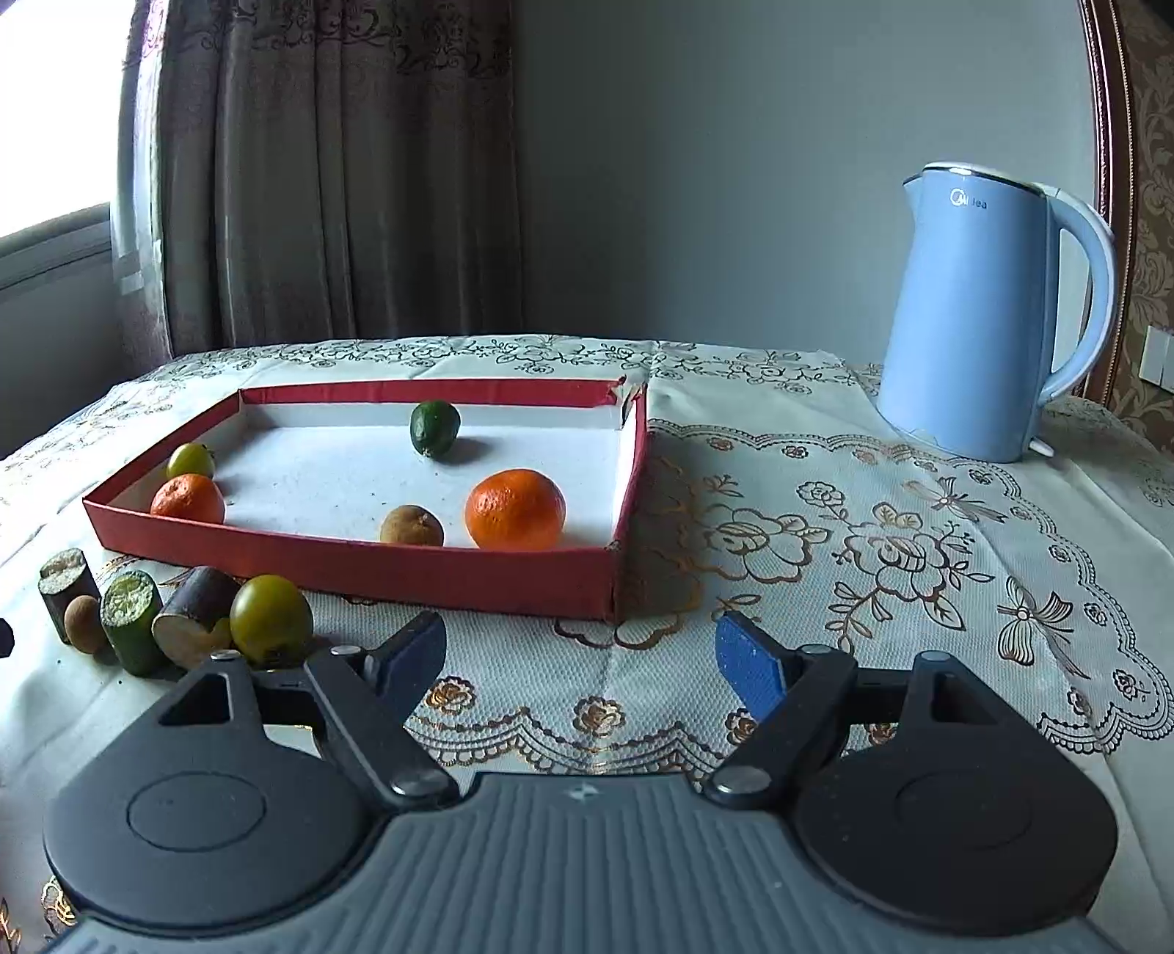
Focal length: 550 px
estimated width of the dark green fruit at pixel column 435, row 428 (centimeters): 3.1
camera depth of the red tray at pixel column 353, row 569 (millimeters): 208
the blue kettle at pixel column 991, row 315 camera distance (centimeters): 31.0
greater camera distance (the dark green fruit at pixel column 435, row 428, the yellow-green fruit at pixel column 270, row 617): dark green fruit
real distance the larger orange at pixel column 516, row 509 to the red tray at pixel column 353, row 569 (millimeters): 72
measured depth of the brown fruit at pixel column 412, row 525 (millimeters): 229
